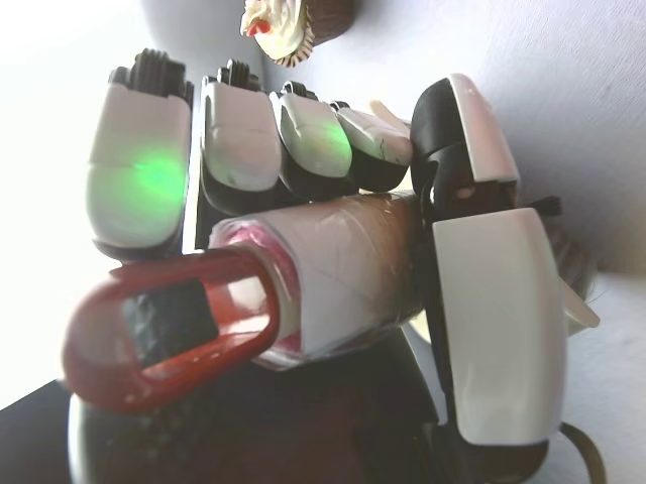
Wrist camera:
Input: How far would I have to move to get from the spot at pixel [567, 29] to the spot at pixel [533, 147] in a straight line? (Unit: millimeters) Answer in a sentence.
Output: The straight-line distance between the spot at pixel [567, 29] and the spot at pixel [533, 147] is 61mm.
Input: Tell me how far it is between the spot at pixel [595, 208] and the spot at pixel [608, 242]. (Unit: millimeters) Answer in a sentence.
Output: Taking depth into account, the spot at pixel [595, 208] and the spot at pixel [608, 242] are 22mm apart.
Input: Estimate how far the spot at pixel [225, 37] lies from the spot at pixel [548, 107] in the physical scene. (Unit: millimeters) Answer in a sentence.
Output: The distance separating the spot at pixel [548, 107] and the spot at pixel [225, 37] is roughly 287mm.
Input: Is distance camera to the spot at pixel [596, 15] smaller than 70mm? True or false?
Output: False.
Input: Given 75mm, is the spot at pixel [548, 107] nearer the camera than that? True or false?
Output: False.
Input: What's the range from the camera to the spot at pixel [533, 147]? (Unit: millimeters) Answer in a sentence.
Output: Measured from the camera, the spot at pixel [533, 147] is 187mm away.
